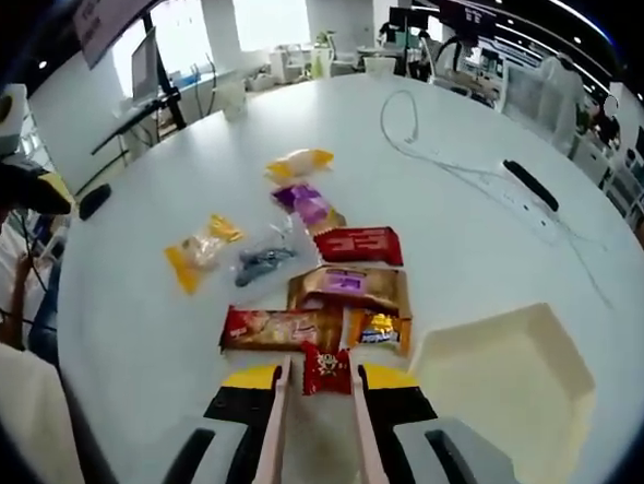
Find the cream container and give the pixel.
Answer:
(513, 386)

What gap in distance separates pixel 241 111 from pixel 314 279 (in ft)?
1.52

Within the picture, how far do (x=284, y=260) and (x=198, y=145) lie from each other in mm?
351

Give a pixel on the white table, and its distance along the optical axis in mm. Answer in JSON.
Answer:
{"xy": [131, 350], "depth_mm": 137}

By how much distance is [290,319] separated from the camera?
14.4 centimetres

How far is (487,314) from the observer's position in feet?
0.47

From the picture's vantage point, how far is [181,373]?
5.09 inches

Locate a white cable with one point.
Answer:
[441, 164]

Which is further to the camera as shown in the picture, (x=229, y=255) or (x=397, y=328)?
(x=229, y=255)

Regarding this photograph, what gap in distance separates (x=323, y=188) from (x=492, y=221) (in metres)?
0.19

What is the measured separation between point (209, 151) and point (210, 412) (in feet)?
1.28

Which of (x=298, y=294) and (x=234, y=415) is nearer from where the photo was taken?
(x=234, y=415)

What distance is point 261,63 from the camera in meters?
3.46

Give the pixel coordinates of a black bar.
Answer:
[532, 185]

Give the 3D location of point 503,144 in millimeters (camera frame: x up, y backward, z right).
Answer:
(212, -340, 377)

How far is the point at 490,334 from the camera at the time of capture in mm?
118

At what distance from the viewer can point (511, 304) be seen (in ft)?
0.47

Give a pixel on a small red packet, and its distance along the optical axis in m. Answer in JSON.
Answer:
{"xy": [326, 369], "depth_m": 0.120}

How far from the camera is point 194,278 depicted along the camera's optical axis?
17.9 cm

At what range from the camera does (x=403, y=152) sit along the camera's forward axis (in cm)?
29.2

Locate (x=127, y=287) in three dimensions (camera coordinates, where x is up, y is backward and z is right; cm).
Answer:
(-4.5, -18.0, -21.0)

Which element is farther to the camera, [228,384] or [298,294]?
[298,294]
